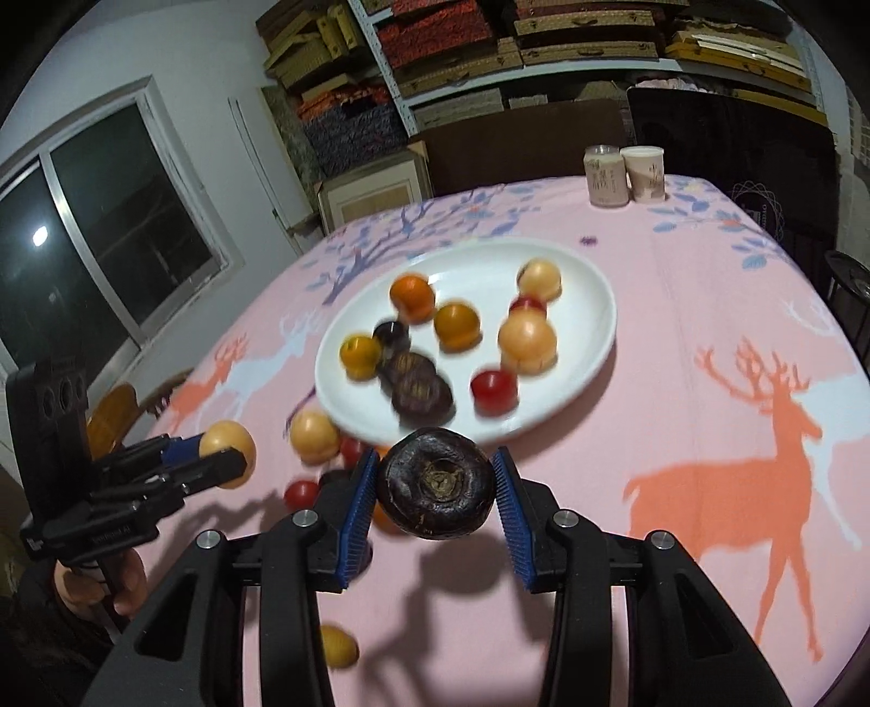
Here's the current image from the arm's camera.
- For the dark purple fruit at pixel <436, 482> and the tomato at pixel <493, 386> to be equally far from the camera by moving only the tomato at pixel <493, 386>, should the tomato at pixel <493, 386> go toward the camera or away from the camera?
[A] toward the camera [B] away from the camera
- [A] toward the camera
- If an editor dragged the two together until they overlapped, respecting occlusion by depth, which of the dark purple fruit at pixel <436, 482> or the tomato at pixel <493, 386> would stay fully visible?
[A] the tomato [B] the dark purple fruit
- [B] the dark purple fruit
